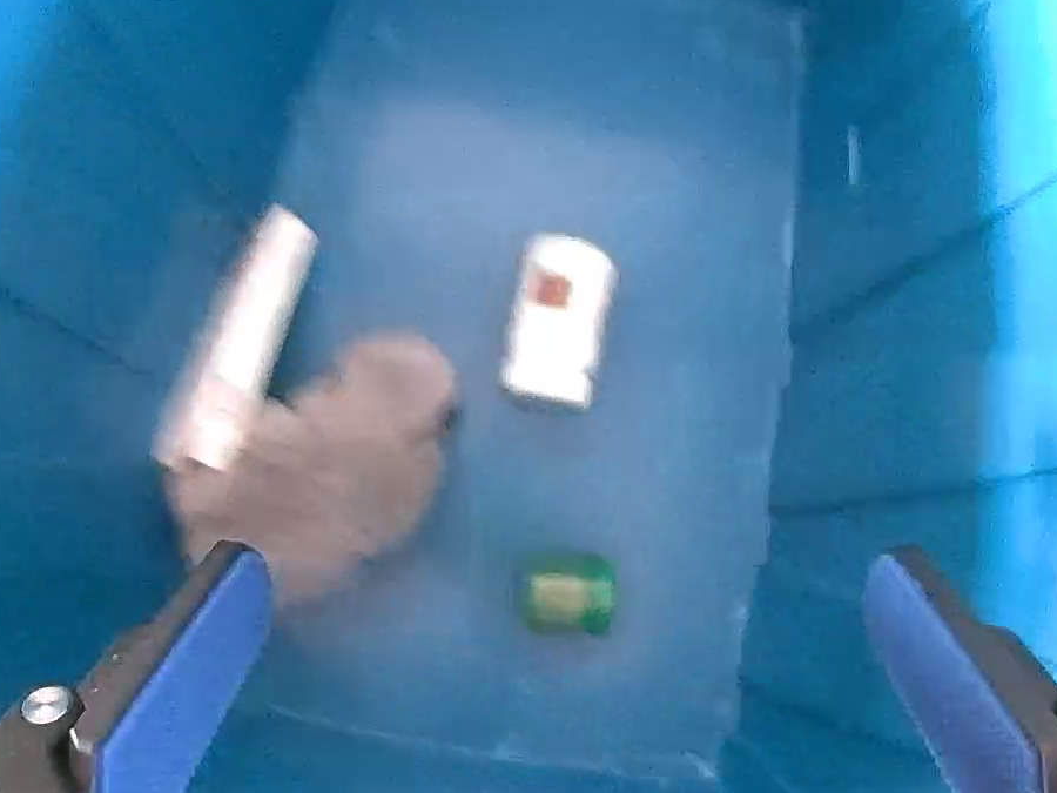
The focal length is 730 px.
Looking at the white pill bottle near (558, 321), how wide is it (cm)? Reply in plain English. Best guess: 4.9 cm.
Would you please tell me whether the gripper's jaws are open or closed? Wide open
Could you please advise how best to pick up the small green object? Grip it gently but firmly across its sides, as its rounded shape could make it roll away.
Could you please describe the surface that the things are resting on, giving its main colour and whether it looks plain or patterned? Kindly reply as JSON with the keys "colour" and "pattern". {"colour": "blue", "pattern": "plain"}
